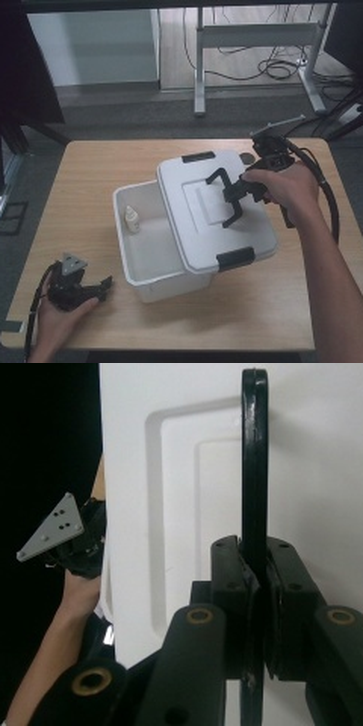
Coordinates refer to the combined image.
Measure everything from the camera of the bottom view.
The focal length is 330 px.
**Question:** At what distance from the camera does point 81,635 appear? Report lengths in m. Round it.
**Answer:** 0.51

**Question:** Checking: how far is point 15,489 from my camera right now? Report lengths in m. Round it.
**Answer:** 1.03

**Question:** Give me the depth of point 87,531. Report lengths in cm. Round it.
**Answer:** 41

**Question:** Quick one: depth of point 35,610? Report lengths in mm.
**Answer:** 1188

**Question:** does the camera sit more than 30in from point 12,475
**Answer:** yes

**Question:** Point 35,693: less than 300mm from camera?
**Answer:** no

